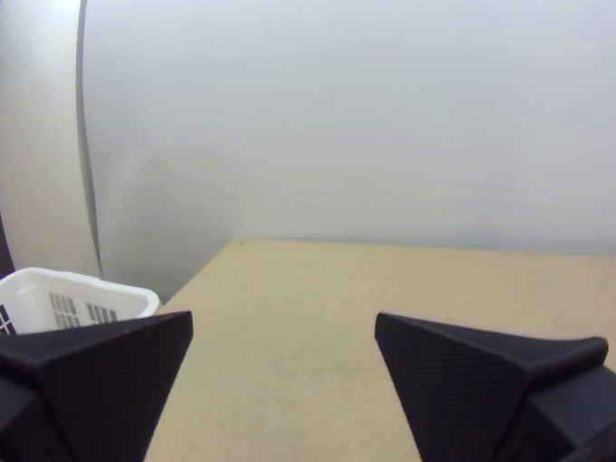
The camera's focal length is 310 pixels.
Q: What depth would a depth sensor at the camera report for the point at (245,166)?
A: The estimated depth of the point at (245,166) from the camera is 22.1 inches.
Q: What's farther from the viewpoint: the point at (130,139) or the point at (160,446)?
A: As for the point at (130,139) and the point at (160,446), the farther away is the point at (130,139).
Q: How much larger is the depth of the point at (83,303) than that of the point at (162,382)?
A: From the camera, the point at (83,303) is more distant than the point at (162,382) by 13.5 inches.
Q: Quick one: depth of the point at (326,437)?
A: The z-distance from the camera to the point at (326,437) is 6.8 inches.
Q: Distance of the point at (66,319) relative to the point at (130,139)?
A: The distance from the point at (130,139) to the point at (66,319) is 15.3 inches.
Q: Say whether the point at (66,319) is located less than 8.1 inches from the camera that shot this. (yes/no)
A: no
